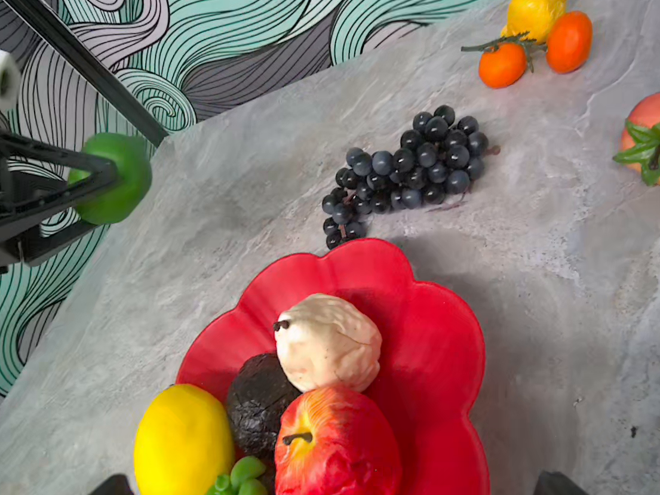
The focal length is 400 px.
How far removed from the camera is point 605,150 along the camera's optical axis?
1.009 ft

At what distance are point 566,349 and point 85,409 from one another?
50.1 centimetres

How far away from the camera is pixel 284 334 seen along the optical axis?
24.2 centimetres

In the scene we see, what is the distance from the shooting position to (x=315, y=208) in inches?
17.87

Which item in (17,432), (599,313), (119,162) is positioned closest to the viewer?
(599,313)

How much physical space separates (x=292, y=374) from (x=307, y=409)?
0.035 metres

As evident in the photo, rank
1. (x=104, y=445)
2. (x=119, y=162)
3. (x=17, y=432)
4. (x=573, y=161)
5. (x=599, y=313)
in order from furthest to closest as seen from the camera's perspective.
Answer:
(x=17, y=432)
(x=104, y=445)
(x=573, y=161)
(x=119, y=162)
(x=599, y=313)

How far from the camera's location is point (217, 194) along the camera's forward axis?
59.2 centimetres

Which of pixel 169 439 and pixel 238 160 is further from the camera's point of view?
pixel 238 160

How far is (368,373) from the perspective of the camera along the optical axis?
0.272 meters

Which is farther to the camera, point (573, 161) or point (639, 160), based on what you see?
point (573, 161)

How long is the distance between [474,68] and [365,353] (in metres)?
0.330

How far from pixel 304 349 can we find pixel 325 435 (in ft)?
0.161

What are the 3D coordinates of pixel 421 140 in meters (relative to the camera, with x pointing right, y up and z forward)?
(0.076, 0.081, 0.336)

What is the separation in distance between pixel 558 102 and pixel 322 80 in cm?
35.6

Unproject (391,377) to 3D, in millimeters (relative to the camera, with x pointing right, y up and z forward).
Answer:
(44, -87, 283)

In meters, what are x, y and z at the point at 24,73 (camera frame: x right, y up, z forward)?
(-0.525, 0.277, 0.697)

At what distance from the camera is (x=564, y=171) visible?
316mm

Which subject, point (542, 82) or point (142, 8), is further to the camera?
point (142, 8)

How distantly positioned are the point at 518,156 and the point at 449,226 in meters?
0.081

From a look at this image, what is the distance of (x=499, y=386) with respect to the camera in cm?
24.9

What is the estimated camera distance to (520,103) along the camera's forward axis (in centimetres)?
38.1

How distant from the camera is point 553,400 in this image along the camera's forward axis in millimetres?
230
